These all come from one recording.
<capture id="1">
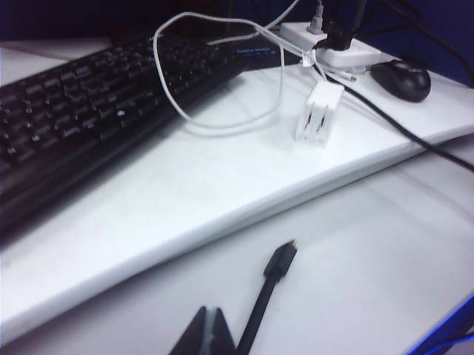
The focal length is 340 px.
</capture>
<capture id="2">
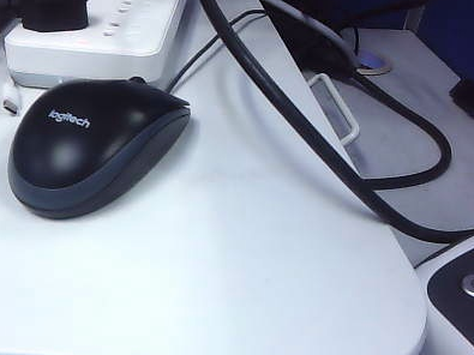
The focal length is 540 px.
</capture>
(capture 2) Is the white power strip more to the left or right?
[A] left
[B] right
[A] left

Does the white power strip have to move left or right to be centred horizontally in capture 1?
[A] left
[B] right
[A] left

